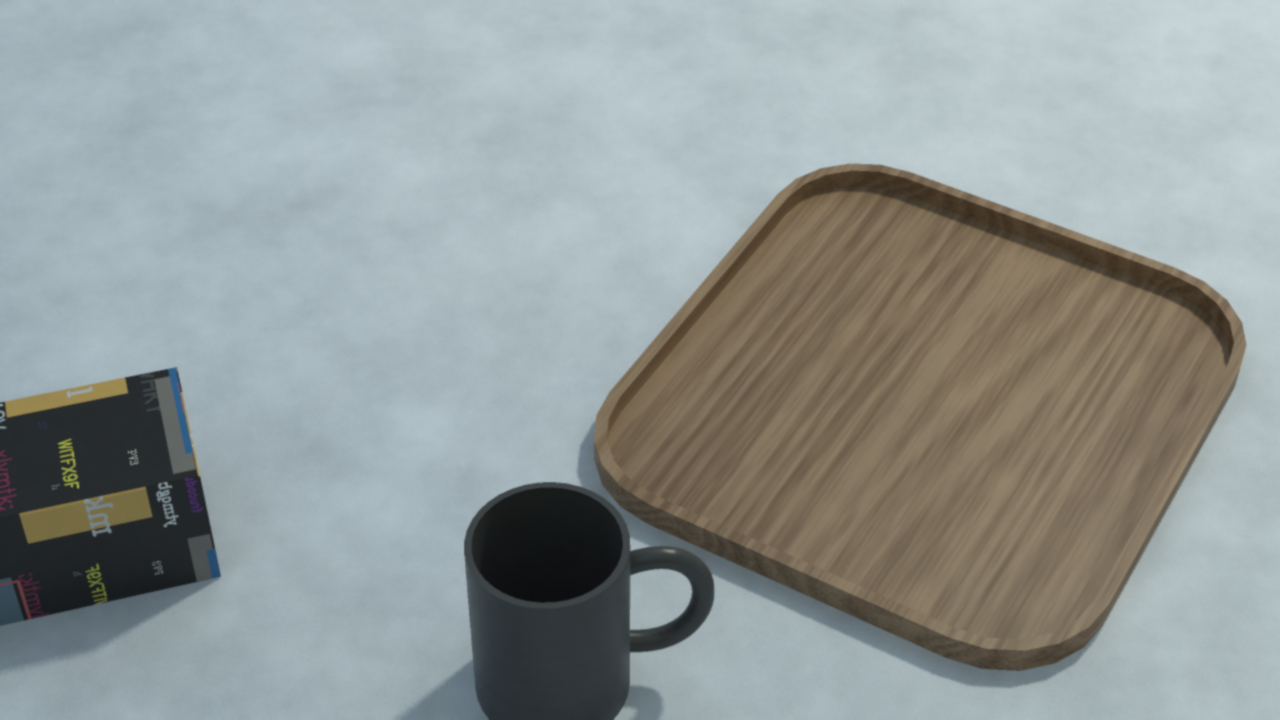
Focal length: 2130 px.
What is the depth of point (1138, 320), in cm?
110.1
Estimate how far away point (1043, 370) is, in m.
1.074
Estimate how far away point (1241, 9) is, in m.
1.304
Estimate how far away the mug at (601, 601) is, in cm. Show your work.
Physical size ≈ 10.7 cm
Edges: (468, 601), (713, 601)
Size in pixels = 713 - 468 = 245 px
Depth = focal length · physical size / size in pixels = 2130 · 10.7 / 245 = 93.0 cm
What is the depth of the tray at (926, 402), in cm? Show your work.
Physical size ≈ 26.3 cm
Edges: (690, 296), (1166, 510)
Size in pixels = √((1166 - 690)² + (510 - 296)²) = 522 px
Depth = focal length · physical size / size in pixels = 2130 · 26.3 / 522 = 107.3 cm
